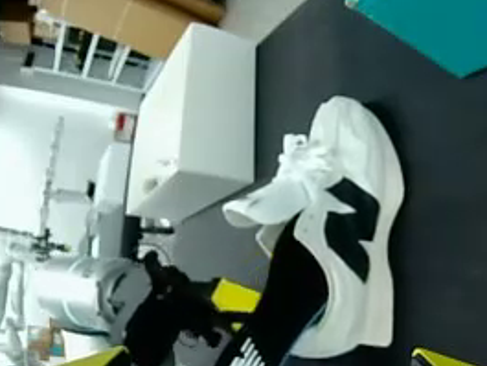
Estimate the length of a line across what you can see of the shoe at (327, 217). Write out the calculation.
Real size ≈ 25.4 cm
Endpoints: (288, 136), (389, 345)
Size in the image = √((389 - 288)² + (345 - 136)²) = 232 px
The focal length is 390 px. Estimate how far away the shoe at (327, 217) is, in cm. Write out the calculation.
Distance = focal length × real size / size in the image = 390 × 25.4 / 232 = 42.7 cm
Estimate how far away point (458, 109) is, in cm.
34.3
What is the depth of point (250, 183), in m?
0.672
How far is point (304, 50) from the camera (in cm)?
59.2
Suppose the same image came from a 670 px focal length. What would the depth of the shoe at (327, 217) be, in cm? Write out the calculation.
Distance = focal length × real size / size in the image = 670 × 25.4 / 232 = 73.4 cm
